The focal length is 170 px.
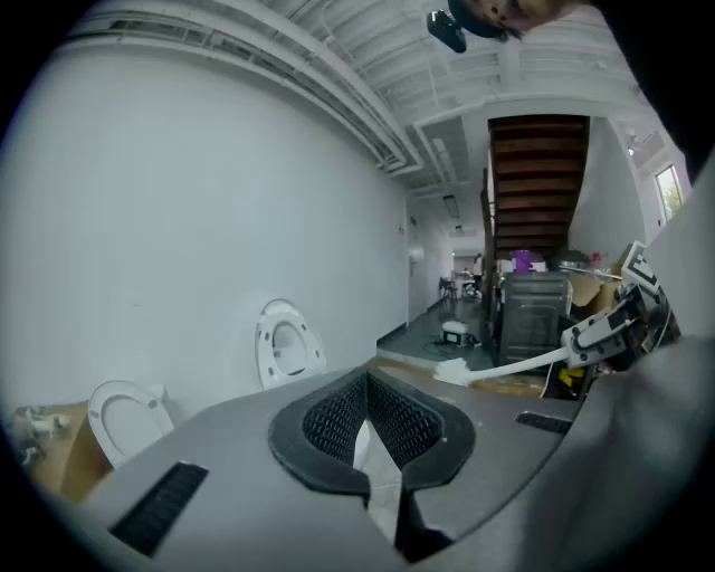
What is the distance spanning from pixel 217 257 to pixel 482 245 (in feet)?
14.068

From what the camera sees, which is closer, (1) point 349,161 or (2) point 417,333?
(1) point 349,161

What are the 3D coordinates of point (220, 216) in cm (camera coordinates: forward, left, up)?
(71.2, 75.2, 36.7)

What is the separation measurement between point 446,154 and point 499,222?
47.85 inches

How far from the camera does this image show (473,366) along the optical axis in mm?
1299

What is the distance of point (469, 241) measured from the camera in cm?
339.7

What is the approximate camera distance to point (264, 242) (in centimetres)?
92.1

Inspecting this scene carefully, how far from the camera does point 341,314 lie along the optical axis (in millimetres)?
1457

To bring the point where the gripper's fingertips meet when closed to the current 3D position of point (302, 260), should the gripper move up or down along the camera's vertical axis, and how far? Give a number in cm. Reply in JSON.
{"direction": "up", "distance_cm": 22.2}

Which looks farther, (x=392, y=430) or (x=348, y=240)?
(x=348, y=240)

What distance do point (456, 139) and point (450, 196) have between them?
4.620 ft

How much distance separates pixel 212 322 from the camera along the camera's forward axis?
0.698m

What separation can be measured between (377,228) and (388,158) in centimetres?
87.8

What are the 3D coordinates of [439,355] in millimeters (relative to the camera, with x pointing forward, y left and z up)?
(1603, -814, -745)

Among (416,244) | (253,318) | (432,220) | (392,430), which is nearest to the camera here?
(392,430)

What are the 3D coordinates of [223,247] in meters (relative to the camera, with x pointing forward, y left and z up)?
(0.742, 0.730, 0.199)

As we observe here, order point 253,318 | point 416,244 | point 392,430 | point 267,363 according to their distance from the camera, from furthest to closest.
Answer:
1. point 416,244
2. point 253,318
3. point 267,363
4. point 392,430

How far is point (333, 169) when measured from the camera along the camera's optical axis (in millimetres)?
1313

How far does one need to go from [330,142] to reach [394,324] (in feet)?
7.352

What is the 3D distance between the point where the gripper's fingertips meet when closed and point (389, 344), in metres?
2.042

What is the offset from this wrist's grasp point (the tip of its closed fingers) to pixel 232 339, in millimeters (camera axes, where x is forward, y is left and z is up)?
(664, 715, -245)

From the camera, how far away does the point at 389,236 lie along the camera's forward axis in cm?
210.0

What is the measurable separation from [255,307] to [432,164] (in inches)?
102.38

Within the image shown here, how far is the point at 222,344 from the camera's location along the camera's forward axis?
72.9cm

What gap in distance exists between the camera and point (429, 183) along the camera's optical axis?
2460mm

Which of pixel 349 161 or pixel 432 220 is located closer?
pixel 349 161

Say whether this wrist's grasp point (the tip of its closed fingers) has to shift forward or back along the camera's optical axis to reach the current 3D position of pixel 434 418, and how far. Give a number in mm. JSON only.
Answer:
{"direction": "back", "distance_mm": 55}
